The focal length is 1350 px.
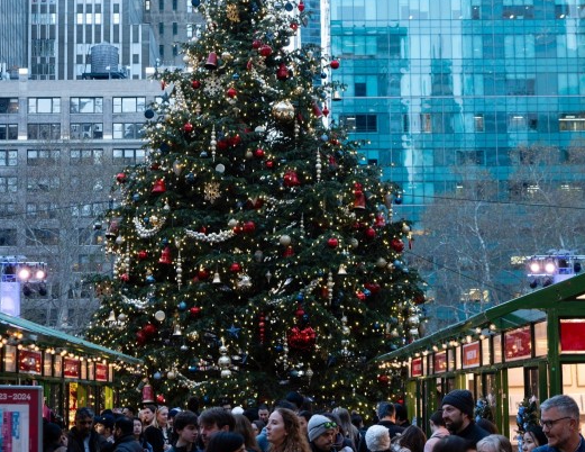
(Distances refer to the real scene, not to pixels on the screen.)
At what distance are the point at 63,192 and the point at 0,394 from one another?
63380 millimetres

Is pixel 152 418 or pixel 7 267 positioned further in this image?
pixel 7 267

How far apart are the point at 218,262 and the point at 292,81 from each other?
16.4ft

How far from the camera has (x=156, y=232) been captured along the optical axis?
29.5 metres

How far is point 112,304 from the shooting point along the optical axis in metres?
29.9

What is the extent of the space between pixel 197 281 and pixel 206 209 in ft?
6.38

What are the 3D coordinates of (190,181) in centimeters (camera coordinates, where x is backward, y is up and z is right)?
(-3041, 100, -231)

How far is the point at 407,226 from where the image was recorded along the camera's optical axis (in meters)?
31.8

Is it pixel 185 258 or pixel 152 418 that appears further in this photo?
pixel 185 258

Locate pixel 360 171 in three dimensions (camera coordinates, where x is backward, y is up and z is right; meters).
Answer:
(-31.92, 1.29, 1.62)

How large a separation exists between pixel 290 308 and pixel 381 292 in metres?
3.40

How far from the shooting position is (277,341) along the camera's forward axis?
2960 centimetres

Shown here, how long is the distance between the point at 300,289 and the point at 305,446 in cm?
2017

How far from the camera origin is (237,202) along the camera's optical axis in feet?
98.5

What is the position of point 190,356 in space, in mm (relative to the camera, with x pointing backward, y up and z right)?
(-29501, -2865, -2238)

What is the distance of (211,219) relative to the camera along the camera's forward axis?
2939cm

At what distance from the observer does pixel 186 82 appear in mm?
31237

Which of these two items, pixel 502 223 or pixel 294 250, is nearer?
pixel 294 250

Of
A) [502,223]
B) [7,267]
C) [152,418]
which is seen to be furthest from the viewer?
[502,223]

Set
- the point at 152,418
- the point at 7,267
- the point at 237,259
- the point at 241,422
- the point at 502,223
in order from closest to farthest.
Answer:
the point at 241,422, the point at 152,418, the point at 237,259, the point at 7,267, the point at 502,223

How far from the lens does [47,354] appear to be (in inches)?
971

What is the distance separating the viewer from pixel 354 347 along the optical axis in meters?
30.8

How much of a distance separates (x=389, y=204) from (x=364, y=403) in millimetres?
4699
